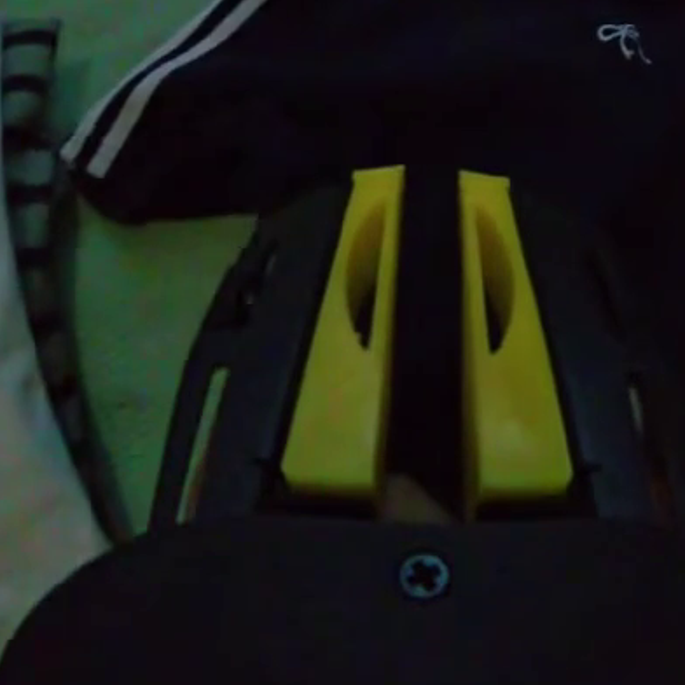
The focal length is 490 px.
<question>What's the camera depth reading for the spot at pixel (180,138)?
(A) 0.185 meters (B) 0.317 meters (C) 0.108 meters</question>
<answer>(B) 0.317 meters</answer>
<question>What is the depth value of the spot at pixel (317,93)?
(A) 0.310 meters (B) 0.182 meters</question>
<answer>(A) 0.310 meters</answer>
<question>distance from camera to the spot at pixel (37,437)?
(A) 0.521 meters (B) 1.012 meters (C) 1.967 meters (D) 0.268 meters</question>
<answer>(D) 0.268 meters</answer>
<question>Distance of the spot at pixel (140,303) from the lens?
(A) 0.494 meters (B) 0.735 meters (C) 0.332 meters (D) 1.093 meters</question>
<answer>(C) 0.332 meters</answer>
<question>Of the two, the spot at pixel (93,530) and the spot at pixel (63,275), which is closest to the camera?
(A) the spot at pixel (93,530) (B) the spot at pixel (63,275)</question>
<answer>(A) the spot at pixel (93,530)</answer>
